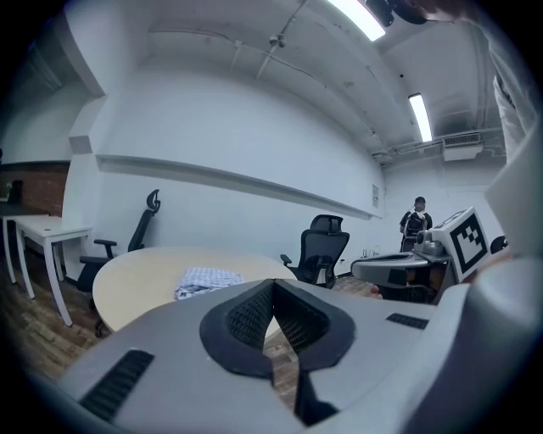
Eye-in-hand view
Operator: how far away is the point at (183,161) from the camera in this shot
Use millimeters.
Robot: 1041
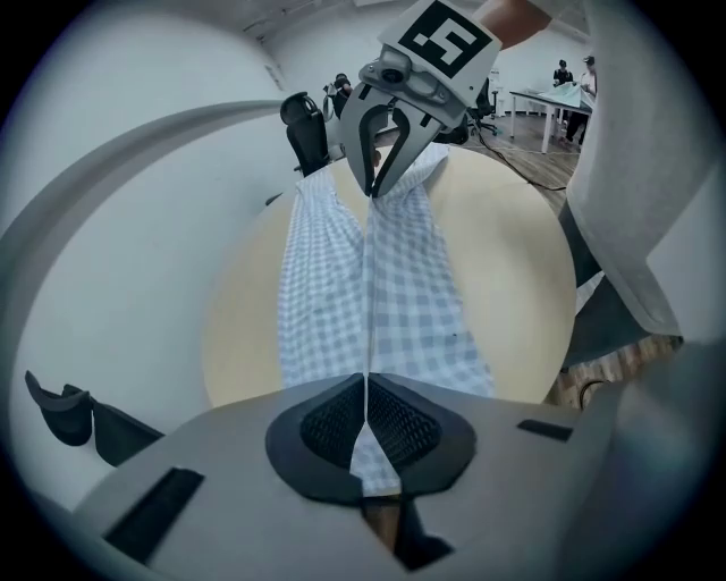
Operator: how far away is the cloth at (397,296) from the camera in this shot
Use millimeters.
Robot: 226
